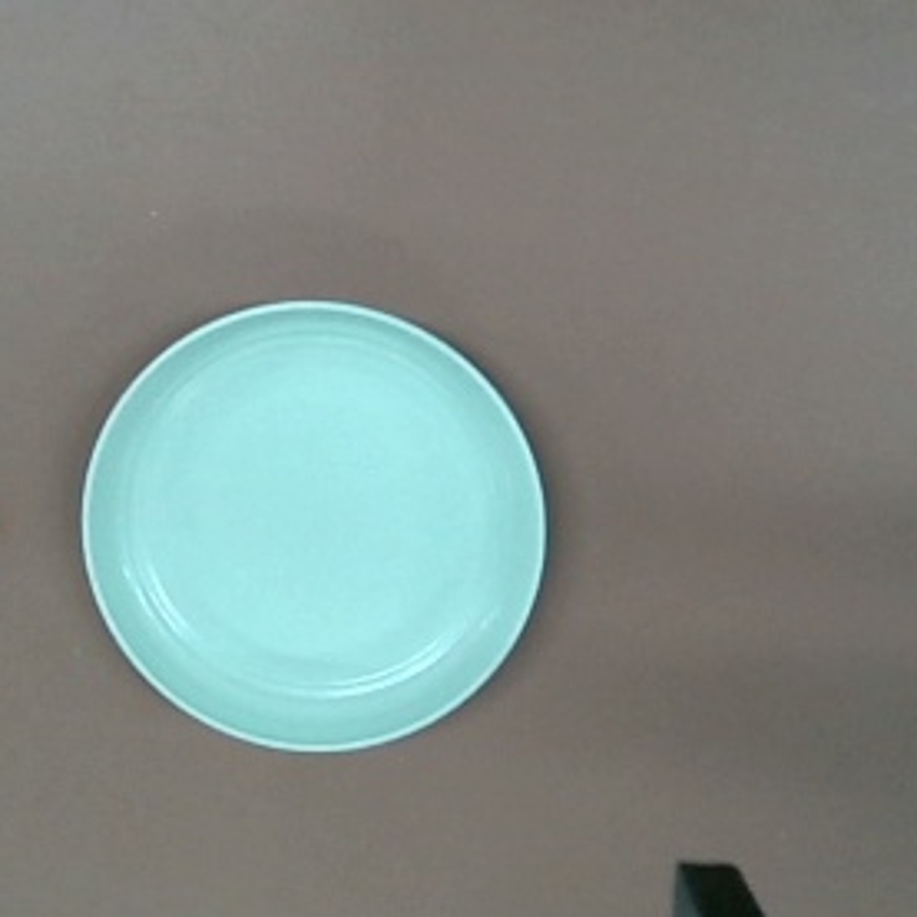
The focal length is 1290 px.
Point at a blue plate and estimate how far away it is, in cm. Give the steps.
Position in the image: (312, 504)
Opposite edges: (84, 526), (544, 526)
Apparent span = 544 - 84 = 460 px
Real span: about 19.8 cm
Depth = focal length * real span / apparent span = 1290 * 19.8 / 460 = 55.5 cm
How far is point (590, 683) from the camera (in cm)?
58.1
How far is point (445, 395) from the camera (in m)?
0.55
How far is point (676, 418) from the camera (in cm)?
55.8
